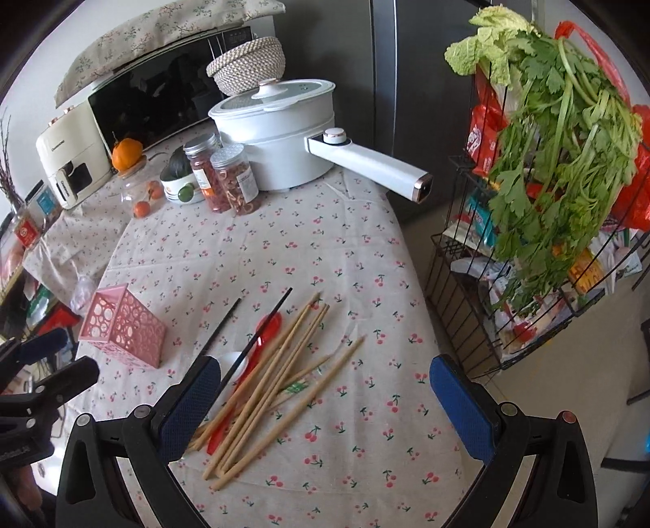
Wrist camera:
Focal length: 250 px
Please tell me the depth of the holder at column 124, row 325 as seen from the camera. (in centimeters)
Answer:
21.6 cm.
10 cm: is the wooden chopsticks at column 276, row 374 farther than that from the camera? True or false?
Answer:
True.
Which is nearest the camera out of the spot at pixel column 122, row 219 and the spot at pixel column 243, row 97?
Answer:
The spot at pixel column 243, row 97.
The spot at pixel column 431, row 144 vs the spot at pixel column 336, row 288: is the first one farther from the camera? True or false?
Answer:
True.
